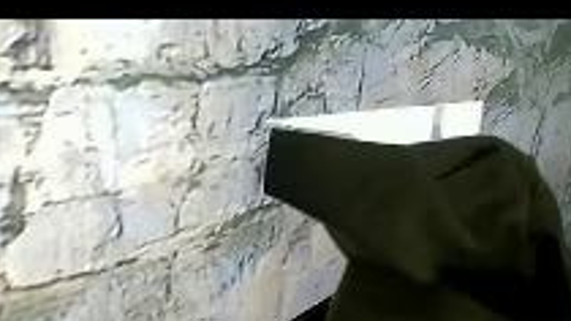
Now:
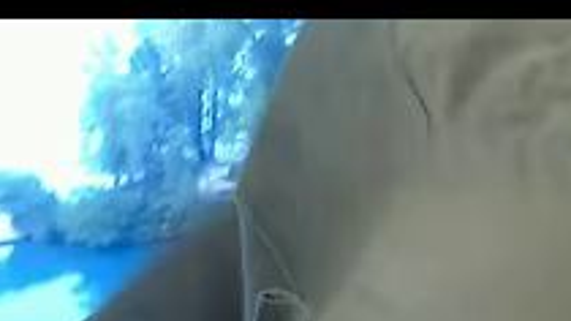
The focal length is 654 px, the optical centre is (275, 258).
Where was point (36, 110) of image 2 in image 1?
out of view
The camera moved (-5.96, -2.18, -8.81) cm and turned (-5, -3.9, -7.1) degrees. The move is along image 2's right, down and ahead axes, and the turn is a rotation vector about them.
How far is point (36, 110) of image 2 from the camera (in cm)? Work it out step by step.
Match in image 1: out of view, so can't triangulate
Depth: about 25.4 cm
